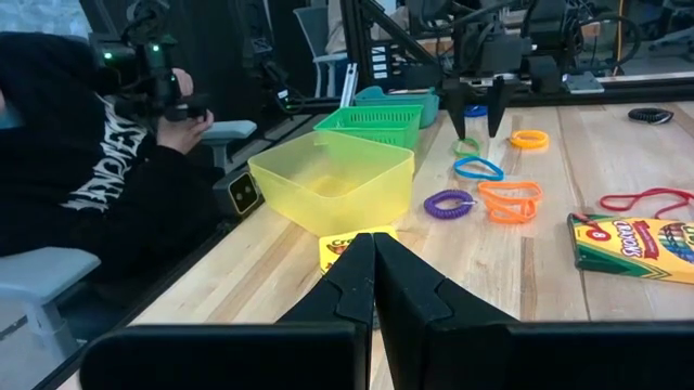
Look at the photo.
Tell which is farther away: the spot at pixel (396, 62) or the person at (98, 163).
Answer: the spot at pixel (396, 62)
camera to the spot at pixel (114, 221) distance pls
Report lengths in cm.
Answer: approximately 49.0 cm
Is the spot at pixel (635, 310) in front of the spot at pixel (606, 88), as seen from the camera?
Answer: yes
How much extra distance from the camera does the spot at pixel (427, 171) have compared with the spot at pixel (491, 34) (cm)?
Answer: approximately 7.2 cm
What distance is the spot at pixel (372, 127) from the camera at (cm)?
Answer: approximately 61.4 cm
